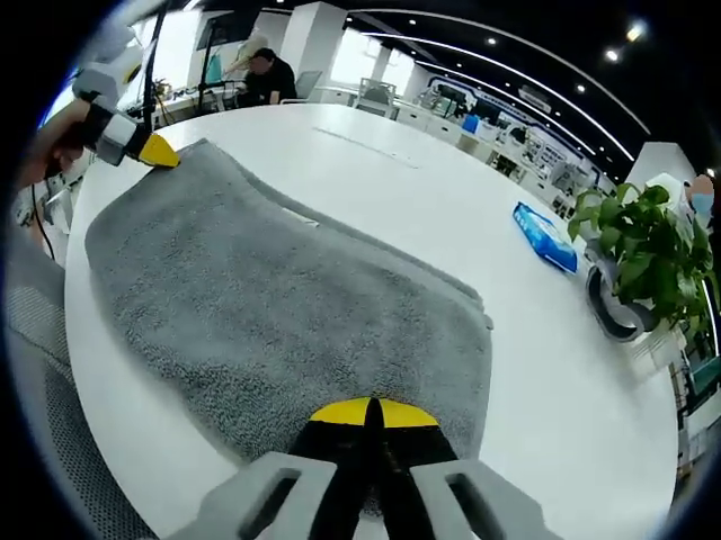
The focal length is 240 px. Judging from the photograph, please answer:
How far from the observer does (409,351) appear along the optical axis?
130 millimetres

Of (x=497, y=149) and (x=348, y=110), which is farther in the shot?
(x=497, y=149)

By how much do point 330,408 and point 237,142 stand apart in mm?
472

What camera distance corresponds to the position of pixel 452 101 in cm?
409.9

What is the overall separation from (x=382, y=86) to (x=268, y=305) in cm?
298.3

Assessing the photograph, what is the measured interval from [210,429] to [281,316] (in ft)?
0.24

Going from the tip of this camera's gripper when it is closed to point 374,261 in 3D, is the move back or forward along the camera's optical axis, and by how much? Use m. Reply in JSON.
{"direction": "forward", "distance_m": 0.059}

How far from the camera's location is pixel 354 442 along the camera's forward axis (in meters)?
0.07

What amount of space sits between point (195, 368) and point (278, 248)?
103 millimetres

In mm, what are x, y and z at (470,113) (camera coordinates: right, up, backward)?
(2367, 4105, -4119)

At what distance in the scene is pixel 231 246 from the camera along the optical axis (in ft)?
0.49

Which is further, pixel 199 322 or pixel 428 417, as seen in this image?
pixel 199 322

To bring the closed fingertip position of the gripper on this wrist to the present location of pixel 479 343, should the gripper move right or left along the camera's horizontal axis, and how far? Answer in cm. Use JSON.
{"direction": "right", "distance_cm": 6.3}

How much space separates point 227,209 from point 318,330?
5.76 inches

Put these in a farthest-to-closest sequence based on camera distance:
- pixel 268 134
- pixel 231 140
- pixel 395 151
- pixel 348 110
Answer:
pixel 348 110 → pixel 395 151 → pixel 268 134 → pixel 231 140

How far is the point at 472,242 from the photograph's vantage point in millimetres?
281

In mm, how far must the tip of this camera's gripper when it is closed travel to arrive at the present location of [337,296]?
61

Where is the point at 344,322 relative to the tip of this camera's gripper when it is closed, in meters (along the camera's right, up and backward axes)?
(-0.026, 0.035, -0.007)

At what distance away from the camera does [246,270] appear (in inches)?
5.50

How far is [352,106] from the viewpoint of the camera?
234.9 centimetres

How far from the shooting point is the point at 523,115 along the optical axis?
12.194ft

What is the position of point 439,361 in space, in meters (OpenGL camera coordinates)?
(0.041, -0.044, -0.130)

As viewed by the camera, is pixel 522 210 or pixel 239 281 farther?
pixel 522 210

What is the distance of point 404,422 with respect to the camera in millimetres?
82

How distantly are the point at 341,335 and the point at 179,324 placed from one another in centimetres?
9.6

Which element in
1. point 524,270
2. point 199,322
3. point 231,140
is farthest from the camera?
point 231,140

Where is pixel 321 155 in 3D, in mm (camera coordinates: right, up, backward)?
(-81, 221, -351)
